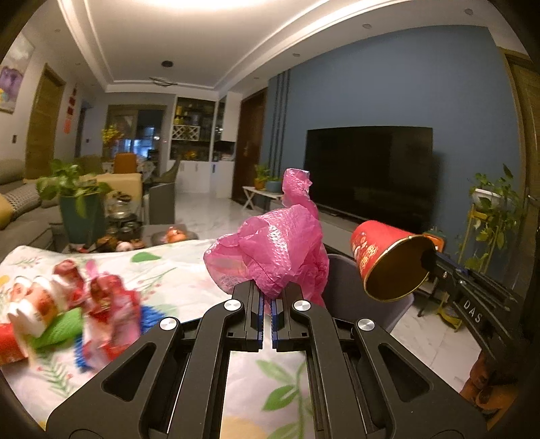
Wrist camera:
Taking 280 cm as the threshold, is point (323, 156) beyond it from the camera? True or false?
False.

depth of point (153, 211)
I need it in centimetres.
179.9 cm.

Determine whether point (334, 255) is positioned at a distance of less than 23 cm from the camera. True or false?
False.

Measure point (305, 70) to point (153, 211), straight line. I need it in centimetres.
260.1 cm.

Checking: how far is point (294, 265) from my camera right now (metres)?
0.103 m.

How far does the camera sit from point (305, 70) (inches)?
90.1 in.

